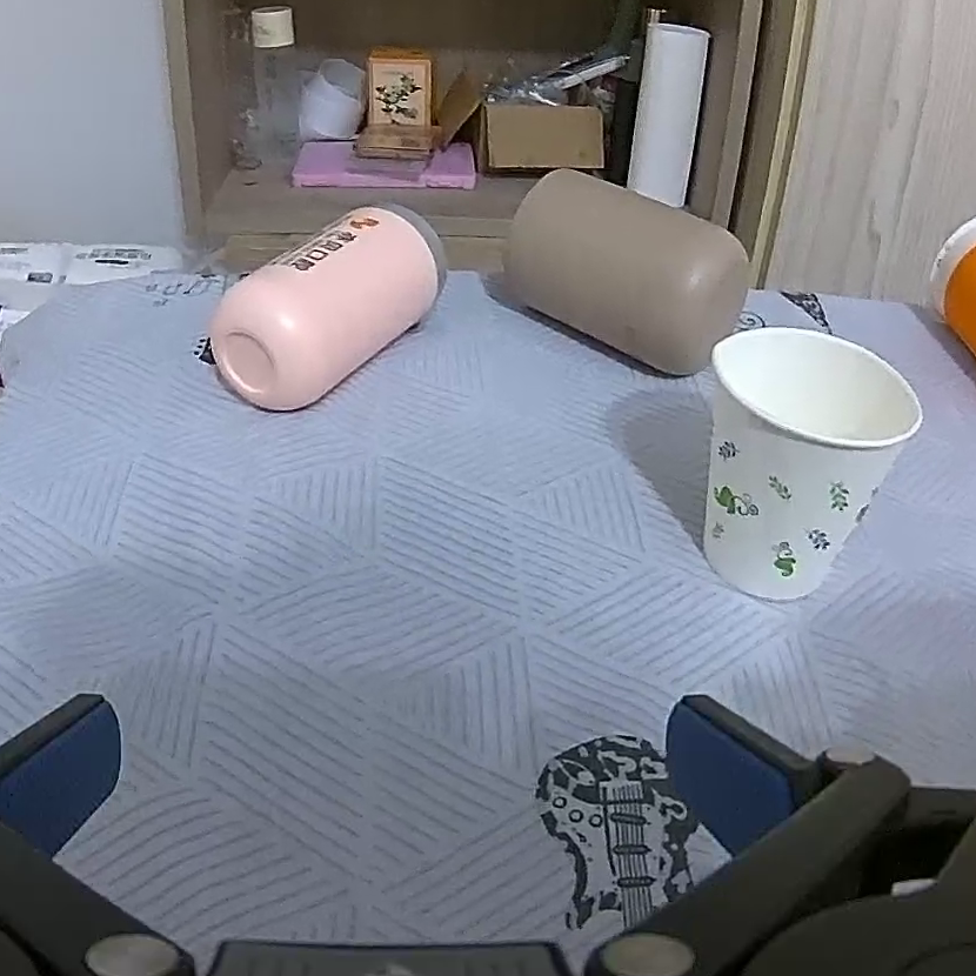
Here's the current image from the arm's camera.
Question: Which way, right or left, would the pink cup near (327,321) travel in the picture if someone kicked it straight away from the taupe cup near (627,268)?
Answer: left

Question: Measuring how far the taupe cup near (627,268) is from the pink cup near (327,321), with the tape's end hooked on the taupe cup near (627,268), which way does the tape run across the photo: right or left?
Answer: left

